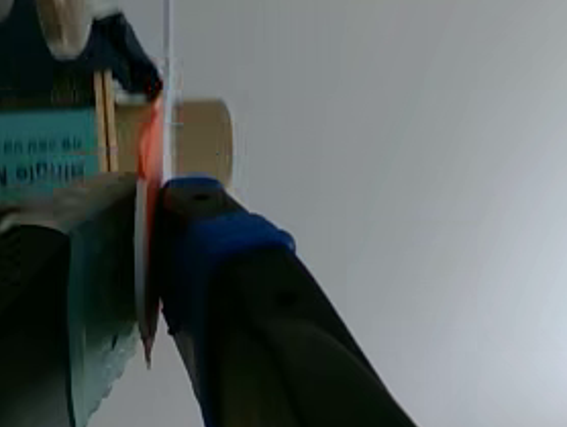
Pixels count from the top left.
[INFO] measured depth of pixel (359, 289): 1.50 metres.
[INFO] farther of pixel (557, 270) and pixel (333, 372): Pixel (557, 270).
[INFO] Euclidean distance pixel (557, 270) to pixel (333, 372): 1.52 metres.
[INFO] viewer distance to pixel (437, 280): 1.50 metres.
